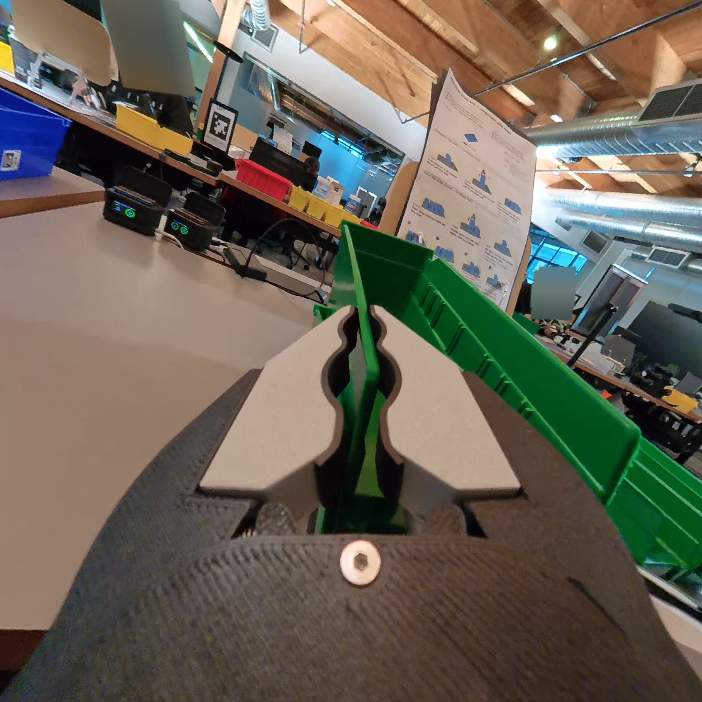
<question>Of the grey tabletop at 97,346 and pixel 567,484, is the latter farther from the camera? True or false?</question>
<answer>false</answer>
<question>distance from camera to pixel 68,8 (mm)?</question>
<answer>1298 mm</answer>
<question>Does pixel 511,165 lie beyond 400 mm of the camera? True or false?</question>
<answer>true</answer>
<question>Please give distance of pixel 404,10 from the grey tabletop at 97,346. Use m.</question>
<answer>6.150 m</answer>
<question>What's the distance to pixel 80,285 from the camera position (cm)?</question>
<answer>37.7 cm</answer>
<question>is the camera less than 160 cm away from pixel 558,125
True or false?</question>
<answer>false</answer>
